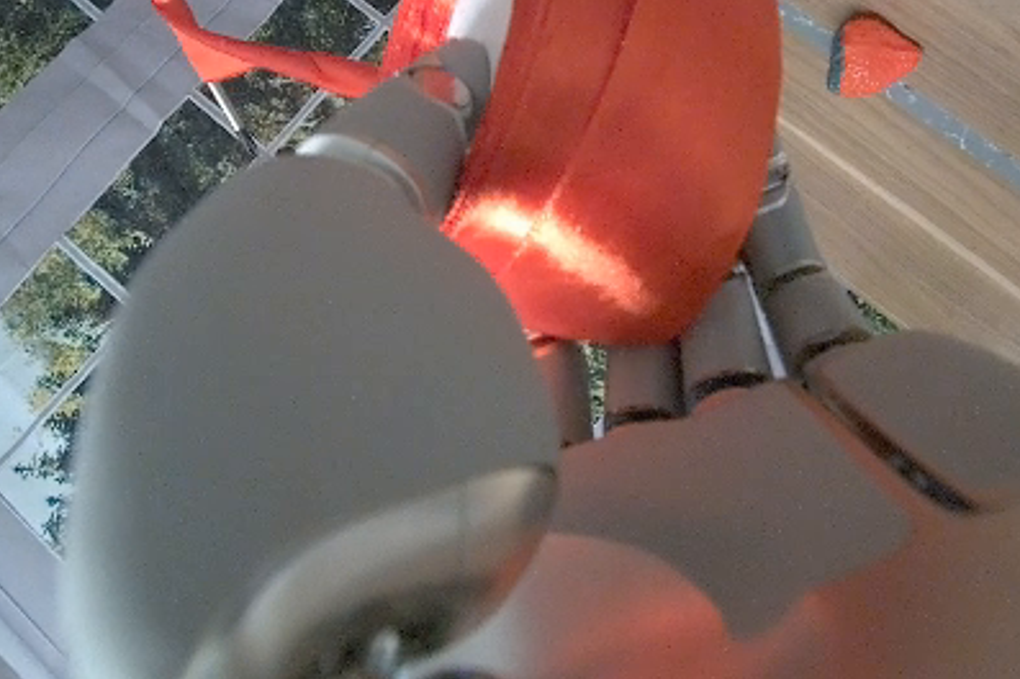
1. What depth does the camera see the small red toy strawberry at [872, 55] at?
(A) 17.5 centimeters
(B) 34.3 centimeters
(B) 34.3 centimeters
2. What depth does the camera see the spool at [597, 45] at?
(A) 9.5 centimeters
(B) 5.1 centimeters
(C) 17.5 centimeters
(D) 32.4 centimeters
(A) 9.5 centimeters
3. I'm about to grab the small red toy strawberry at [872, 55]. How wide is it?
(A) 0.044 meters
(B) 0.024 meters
(A) 0.044 meters
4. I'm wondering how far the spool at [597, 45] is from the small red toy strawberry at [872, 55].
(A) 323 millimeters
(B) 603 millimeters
(A) 323 millimeters
